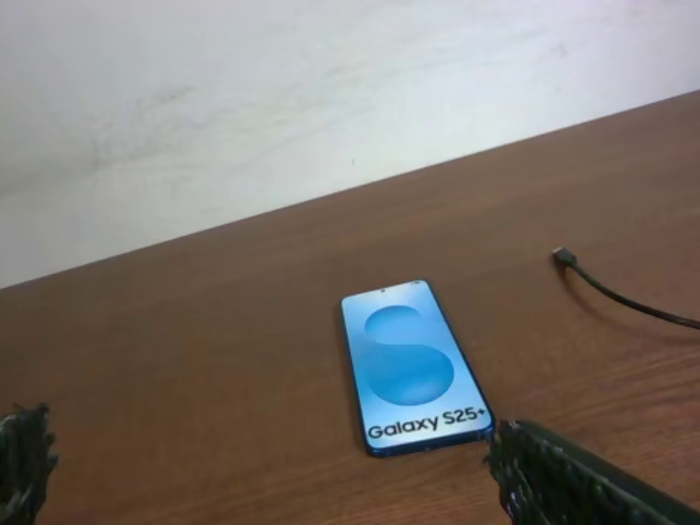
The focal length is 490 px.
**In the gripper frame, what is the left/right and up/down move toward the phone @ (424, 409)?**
0.087 metres to the right, 0.131 metres down

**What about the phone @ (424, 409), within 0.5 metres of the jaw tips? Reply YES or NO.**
YES

